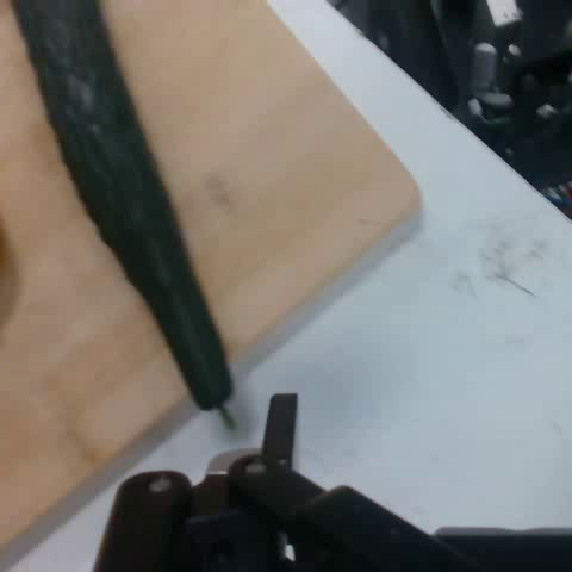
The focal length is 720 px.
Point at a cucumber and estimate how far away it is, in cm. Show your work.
Pixel: (119, 191)
Endpoints: (93, 224), (168, 196)
Apparent size = √((168 - 93)² + (224 - 196)²) = 80 px
True size ≈ 3.3 cm
Depth = focal length × true size / apparent size = 720 × 3.3 / 80 = 29.7 cm
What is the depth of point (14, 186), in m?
0.33
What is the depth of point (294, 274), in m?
0.32
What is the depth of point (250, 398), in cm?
32.0
